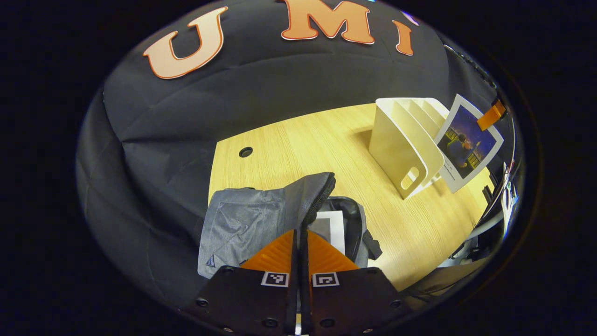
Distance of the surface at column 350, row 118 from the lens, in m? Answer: 0.589 m
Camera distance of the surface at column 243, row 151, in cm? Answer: 55.4 cm
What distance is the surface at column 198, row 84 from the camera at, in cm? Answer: 34.6 cm
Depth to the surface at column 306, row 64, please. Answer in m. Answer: 0.408 m
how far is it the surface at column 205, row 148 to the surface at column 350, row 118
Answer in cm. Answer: 68.1 cm
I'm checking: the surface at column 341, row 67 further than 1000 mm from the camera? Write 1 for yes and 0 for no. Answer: 0
